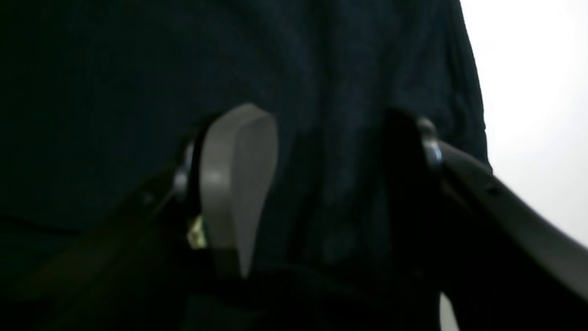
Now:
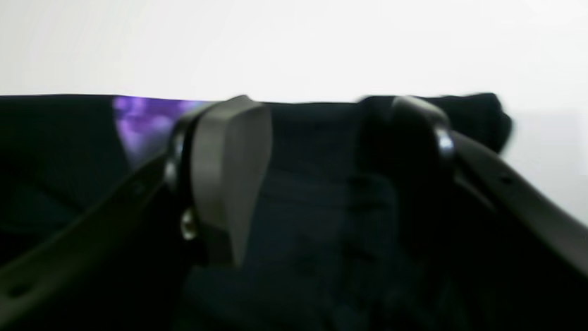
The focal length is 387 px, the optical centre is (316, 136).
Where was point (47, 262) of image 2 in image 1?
on the gripper
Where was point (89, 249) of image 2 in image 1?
on the gripper
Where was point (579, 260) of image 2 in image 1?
on the gripper
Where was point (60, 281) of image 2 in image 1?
on the gripper
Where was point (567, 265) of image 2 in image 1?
on the gripper
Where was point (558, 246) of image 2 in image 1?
on the gripper
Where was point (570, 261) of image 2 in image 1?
on the gripper
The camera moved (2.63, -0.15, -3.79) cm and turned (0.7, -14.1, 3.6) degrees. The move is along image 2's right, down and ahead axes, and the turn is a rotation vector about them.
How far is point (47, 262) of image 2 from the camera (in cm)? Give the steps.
Same point in image 1: it moves with the camera, so can't triangulate
Depth by eye ≈ 6.0 cm
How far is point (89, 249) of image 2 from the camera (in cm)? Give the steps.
Same point in image 1: it moves with the camera, so can't triangulate
Depth by eye ≈ 6.3 cm
